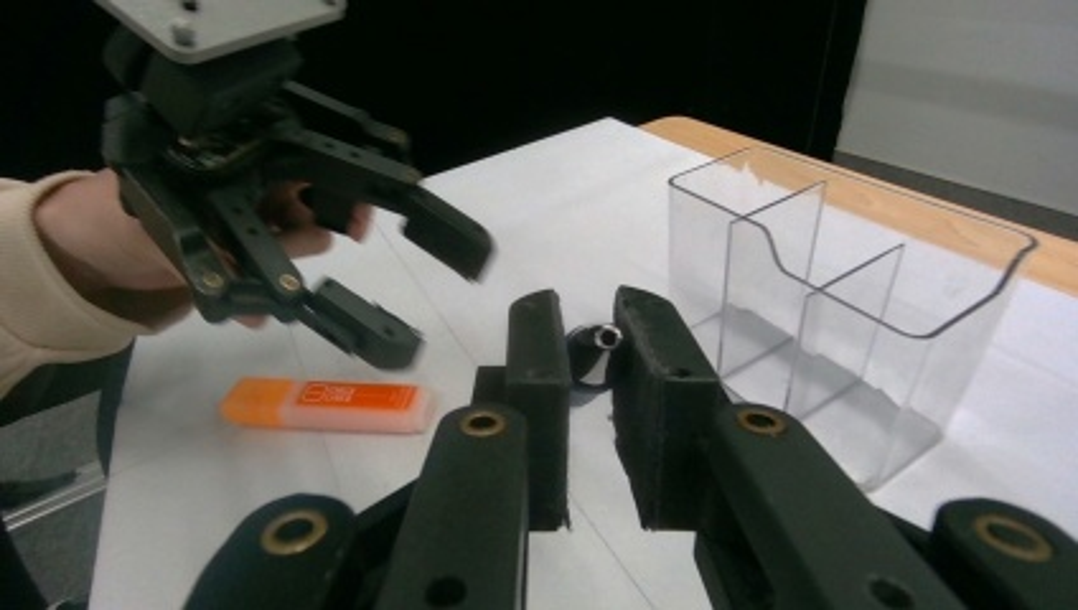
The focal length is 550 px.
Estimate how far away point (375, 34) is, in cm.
85.0
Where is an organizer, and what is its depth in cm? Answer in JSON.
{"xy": [842, 283], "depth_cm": 22.0}
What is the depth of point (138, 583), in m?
0.239
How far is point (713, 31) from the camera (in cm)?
129.8
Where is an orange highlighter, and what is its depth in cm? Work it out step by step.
Pixel: (268, 400)
Opposite edges: (325, 428), (327, 382)
Size in pixels = sqrt((327 - 325)^2 + (428 - 382)^2) = 46 px
True size: about 2.5 cm
Depth = focal length * true size / size in pixels = 550 * 2.5 / 46 = 29.9 cm
